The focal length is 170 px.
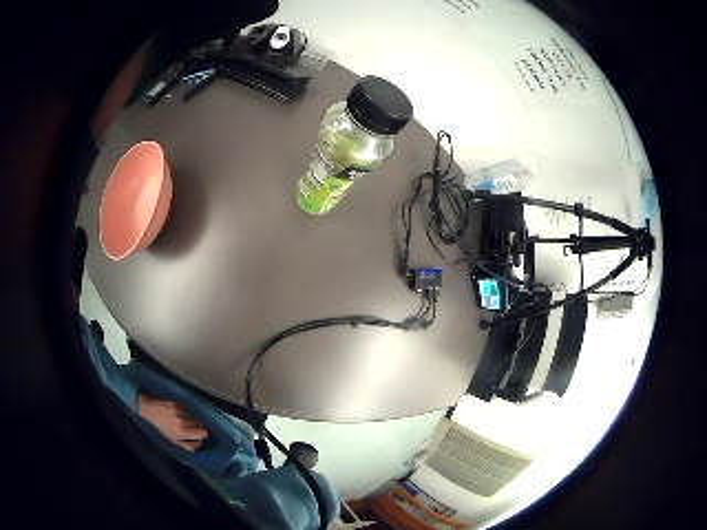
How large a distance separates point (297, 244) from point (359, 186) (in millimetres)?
151

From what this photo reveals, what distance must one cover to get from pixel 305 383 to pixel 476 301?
49.3 cm

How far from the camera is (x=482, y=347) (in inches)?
17.55

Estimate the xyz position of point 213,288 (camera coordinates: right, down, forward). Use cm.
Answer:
(-20.6, 4.7, 18.5)

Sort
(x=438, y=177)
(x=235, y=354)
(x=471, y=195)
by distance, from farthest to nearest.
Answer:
(x=471, y=195) → (x=438, y=177) → (x=235, y=354)

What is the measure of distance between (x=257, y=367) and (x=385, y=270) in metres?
0.272

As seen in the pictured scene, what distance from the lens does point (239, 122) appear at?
7.94 inches

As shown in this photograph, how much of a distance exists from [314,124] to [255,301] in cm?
32.6

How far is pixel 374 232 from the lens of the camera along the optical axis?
29.7 centimetres

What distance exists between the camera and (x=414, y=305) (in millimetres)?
326

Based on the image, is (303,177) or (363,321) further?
(363,321)

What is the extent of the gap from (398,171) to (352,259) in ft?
0.725

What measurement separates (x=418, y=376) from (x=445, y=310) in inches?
6.74

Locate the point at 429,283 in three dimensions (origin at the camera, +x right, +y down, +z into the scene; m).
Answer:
(0.144, 0.058, 0.321)

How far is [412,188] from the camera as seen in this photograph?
34.4 centimetres

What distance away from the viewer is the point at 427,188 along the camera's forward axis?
1.202 feet

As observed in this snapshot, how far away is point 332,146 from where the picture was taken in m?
0.097

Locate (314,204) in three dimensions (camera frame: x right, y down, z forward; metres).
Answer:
(-0.058, -0.068, 0.211)

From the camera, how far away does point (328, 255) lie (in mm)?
259

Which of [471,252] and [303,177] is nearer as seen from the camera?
[303,177]

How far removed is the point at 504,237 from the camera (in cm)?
40.2

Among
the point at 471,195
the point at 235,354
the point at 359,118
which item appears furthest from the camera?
the point at 471,195

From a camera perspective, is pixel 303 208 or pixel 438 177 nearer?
pixel 303 208
